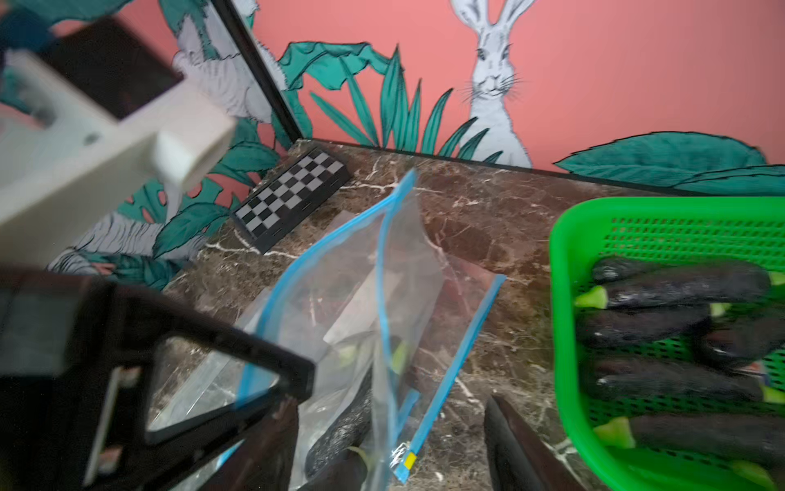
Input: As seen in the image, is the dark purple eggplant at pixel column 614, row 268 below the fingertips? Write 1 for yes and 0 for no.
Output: 0
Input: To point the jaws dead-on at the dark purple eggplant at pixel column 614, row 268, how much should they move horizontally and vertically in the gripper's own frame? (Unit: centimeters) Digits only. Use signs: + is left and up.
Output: [-26.0, -7.0]
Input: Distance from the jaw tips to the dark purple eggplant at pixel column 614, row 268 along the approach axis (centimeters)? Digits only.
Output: 21.7
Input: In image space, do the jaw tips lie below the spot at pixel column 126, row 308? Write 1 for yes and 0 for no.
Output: 1
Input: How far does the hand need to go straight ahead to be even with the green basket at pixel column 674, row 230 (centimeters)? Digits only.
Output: 21.2
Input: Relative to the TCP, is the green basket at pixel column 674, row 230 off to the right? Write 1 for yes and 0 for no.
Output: 1
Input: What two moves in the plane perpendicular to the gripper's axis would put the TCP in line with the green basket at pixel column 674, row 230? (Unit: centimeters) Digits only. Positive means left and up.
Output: [-30.3, -2.4]
